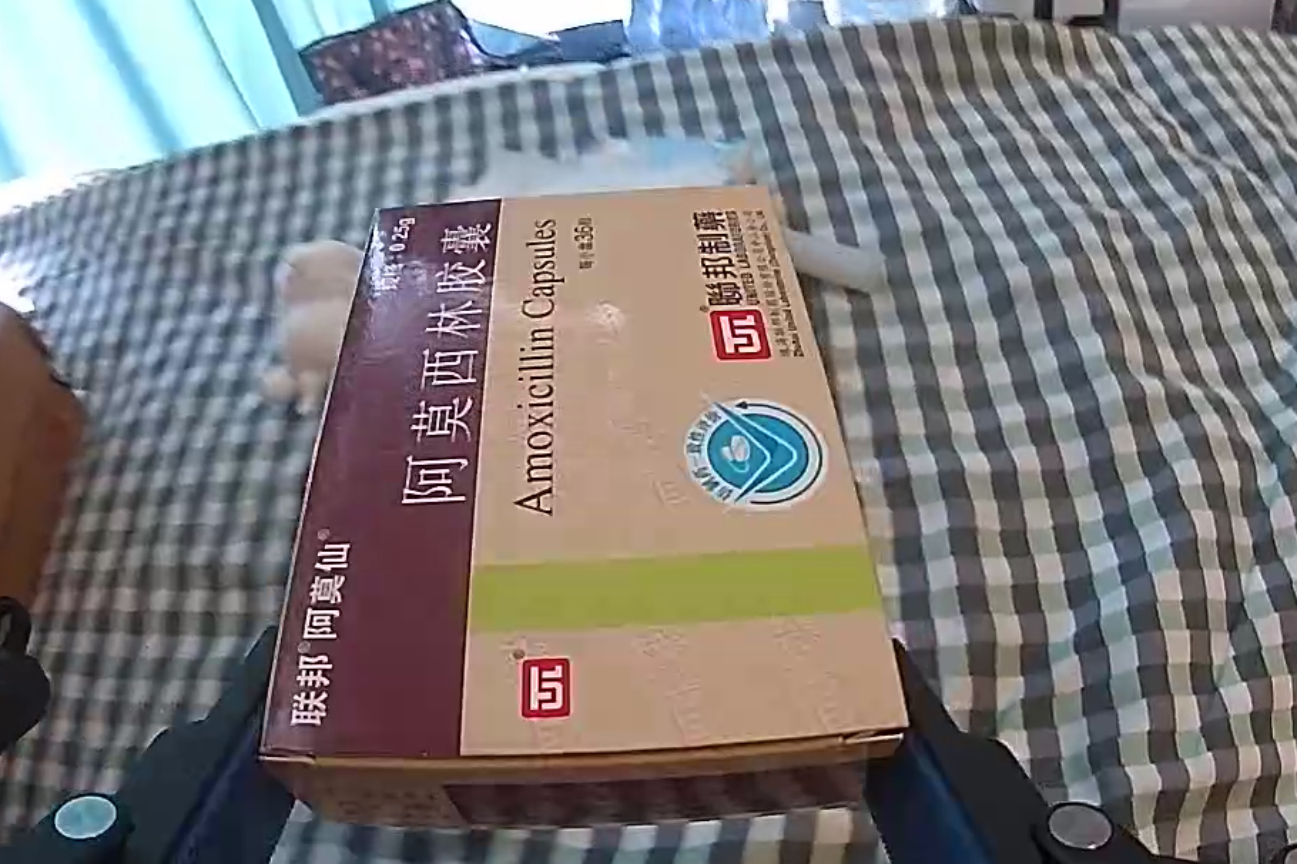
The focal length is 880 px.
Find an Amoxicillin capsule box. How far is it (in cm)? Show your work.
Location: (586, 484)
Edge pixels: (300, 518), (858, 498)
Size in the image = √((858 - 300)² + (518 - 498)²) = 558 px
True size ≈ 7.3 cm
Distance from the camera = focal length × true size / size in the image = 880 × 7.3 / 558 = 11.5 cm
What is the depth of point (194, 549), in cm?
33.0
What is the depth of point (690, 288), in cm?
13.7
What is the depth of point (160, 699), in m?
0.291
